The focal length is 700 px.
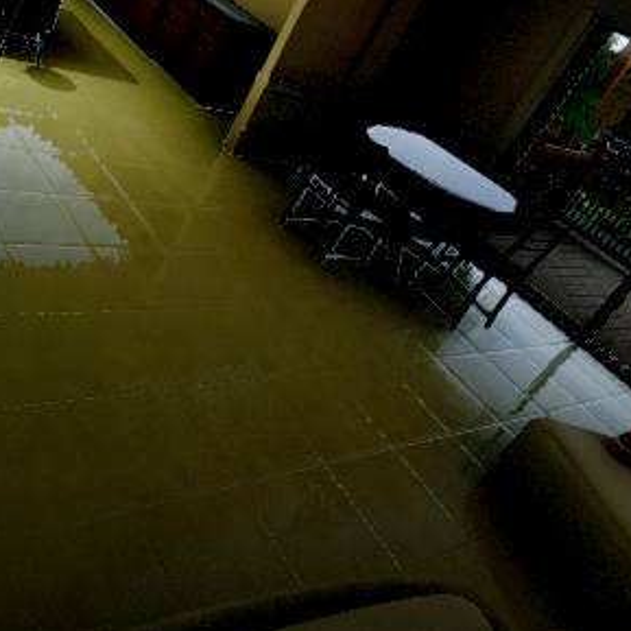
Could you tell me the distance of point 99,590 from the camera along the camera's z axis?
2181mm

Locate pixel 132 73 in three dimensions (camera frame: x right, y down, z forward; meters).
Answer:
(-1.73, -2.29, 6.15)

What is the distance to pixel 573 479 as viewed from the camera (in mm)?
3555

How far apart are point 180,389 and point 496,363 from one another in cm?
257

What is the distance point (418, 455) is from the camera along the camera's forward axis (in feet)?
12.1

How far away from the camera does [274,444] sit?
124 inches

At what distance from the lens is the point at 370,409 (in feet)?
12.4

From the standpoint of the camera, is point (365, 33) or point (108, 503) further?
point (365, 33)

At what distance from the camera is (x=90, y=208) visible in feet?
12.7

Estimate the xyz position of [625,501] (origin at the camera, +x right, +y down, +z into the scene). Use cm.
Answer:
(126, 75, 352)

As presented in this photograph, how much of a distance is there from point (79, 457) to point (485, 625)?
1444 millimetres

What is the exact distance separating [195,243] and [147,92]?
8.05 ft

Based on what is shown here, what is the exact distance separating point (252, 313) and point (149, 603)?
1.88m

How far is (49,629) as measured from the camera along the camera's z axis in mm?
2004

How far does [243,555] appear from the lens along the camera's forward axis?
261 centimetres

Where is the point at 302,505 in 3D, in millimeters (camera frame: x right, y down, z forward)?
(-90, 727, 2965)

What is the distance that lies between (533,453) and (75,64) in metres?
4.55

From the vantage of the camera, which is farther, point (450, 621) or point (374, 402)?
point (374, 402)

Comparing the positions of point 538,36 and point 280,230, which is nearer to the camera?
point 280,230

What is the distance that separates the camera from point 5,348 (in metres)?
2.68

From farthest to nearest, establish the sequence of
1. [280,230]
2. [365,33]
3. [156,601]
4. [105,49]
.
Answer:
[105,49], [365,33], [280,230], [156,601]

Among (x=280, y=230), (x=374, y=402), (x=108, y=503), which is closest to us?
(x=108, y=503)

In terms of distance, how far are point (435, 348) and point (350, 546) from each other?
6.56ft
